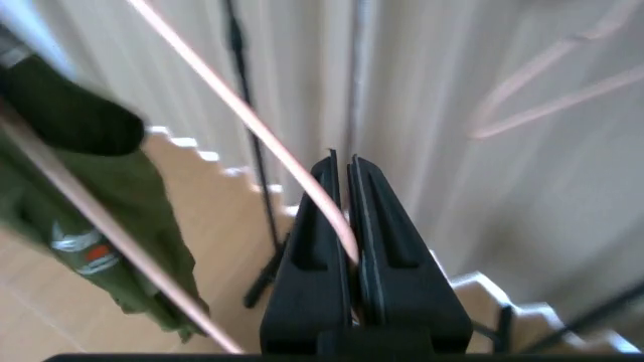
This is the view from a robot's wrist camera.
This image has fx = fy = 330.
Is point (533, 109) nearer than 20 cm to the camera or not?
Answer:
No.
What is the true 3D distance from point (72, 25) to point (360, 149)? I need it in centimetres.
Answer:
122.1 cm.
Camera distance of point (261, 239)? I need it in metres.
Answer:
1.256 m.
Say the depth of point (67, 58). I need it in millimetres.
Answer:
1442 mm.
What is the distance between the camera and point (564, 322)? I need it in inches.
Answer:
38.9 in.
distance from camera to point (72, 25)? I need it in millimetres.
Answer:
1245 mm.
